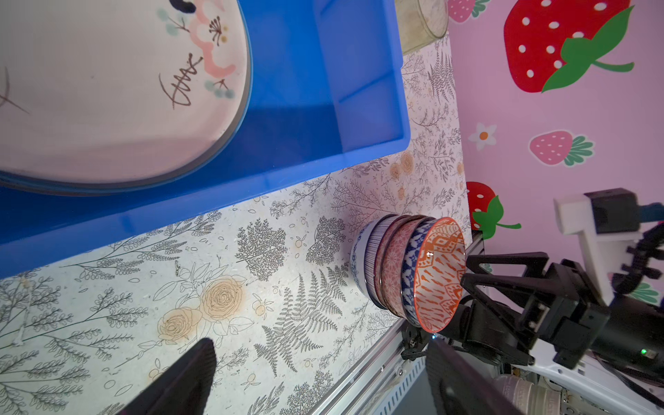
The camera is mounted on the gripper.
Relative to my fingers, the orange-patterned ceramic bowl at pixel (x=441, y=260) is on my right.
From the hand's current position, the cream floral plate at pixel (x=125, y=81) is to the left.
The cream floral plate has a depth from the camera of 157mm.
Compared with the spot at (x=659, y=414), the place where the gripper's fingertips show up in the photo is higher.
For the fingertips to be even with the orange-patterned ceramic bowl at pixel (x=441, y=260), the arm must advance 183mm.
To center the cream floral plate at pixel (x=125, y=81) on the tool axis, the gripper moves 131mm left and 94mm up.
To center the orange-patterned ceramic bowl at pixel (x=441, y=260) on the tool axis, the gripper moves 158mm right and 94mm down.
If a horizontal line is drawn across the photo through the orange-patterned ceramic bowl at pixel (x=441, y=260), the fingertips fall below it.
